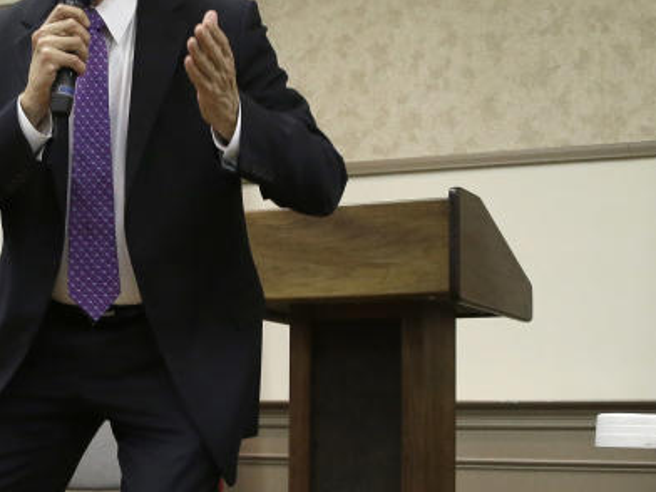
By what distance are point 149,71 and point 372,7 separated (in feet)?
7.30

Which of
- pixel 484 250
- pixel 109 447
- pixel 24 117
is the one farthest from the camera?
pixel 109 447

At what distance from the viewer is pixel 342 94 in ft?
14.4

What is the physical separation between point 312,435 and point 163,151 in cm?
96

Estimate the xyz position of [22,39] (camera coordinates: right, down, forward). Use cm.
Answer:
(-48, -32, 228)

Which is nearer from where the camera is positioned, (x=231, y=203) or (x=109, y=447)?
(x=231, y=203)

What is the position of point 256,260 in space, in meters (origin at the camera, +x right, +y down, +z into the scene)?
(-0.14, 0.03, 2.85)

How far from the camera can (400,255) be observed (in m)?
2.72

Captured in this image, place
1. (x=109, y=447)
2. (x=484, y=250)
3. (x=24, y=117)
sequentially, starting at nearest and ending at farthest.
(x=24, y=117)
(x=484, y=250)
(x=109, y=447)

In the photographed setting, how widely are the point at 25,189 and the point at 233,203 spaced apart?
32 cm

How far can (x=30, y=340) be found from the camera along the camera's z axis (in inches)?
84.9

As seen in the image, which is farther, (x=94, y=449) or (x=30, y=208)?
(x=94, y=449)

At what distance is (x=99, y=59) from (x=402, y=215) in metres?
0.72

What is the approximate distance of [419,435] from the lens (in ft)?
9.21

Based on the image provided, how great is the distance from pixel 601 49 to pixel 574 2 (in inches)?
6.5

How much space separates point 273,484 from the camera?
430 cm

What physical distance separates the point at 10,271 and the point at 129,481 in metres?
0.37

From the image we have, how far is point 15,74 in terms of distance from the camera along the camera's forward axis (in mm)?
2255

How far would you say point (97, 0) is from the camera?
7.53 feet

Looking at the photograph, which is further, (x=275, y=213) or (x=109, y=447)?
(x=109, y=447)

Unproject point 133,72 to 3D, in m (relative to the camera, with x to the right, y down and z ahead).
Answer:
(-0.30, -0.27, 2.24)

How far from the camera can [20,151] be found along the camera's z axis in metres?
2.05

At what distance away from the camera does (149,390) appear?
216 centimetres
